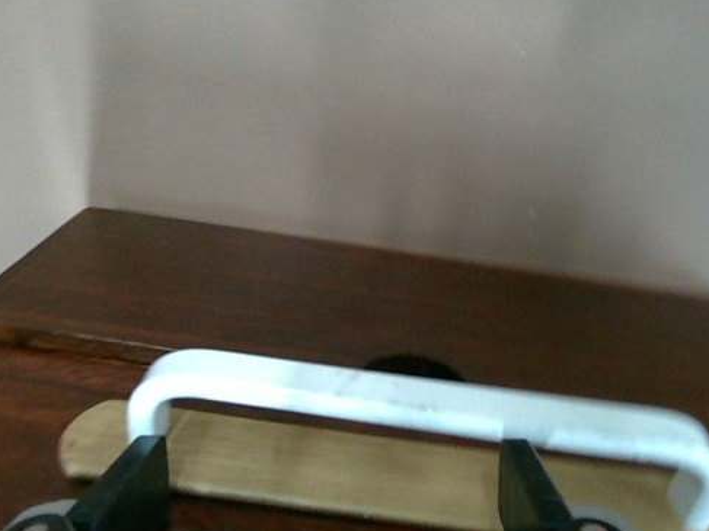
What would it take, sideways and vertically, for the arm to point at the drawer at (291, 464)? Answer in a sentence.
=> Relative to where the gripper currently aims, the drawer at (291, 464) lies 11 millimetres left and 3 millimetres up.
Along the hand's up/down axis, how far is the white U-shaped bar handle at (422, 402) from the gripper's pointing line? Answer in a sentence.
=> To line the gripper up with the white U-shaped bar handle at (422, 402) in its own frame, it must move 26 millimetres up.
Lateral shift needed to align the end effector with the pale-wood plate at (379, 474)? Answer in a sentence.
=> The off-center distance of the pale-wood plate at (379, 474) from the gripper centerline is 13 millimetres right.
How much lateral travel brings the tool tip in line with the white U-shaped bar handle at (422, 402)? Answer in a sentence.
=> Compared with the fingertips, the white U-shaped bar handle at (422, 402) sits off to the side by 24 millimetres right.
